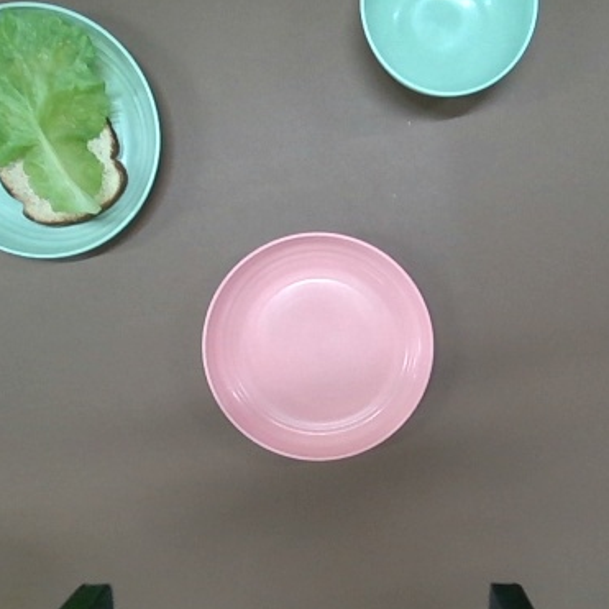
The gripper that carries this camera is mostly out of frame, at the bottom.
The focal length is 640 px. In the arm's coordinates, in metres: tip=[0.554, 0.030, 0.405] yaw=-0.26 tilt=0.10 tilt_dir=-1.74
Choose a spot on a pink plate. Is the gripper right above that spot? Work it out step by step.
Pink plate: at (319, 345)
Spot straight below the gripper: (327, 341)
Error right in the picture ~ -0.007 m
Error up in the picture ~ -0.003 m
Picture right, in the arm's axes = (cos(yaw), sin(yaw)) = (cos(-0.26), sin(-0.26)) = (0.966, -0.257)
Picture up, in the arm's axes = (-sin(yaw), cos(yaw)) = (0.257, 0.966)
Move = error right * picture right + error up * picture up = -0.007 * (0.966, -0.257) + (-0.003) * (0.257, 0.966) = (-0.008, -0.001) m
Goal = tip + move = (0.554, 0.030) + (-0.008, -0.001) = (0.546, 0.029) m
Distance to move = sqrt((-0.008)**2 + (-0.001)**2) = 0.008 m
Lined up (within 0.02 m)? 0.008 < 0.02, so yes
